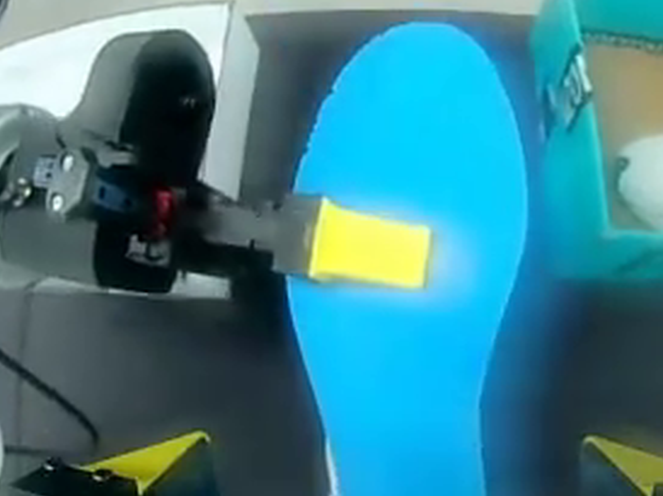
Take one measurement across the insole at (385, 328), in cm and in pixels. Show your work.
Actual size ≈ 7.3 cm
Opposite edges: (293, 322), (494, 336)
Size in pixels = sqrt((494 - 293)^2 + (336 - 322)^2) = 201 px
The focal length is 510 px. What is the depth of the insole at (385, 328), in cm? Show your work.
Depth = focal length * actual size / size in pixels = 510 * 7.3 / 201 = 18.5 cm
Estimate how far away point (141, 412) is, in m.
0.467
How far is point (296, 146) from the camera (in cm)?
52.3
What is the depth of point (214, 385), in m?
0.472
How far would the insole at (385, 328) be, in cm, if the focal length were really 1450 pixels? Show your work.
Depth = focal length * actual size / size in pixels = 1450 * 7.3 / 201 = 52.7 cm
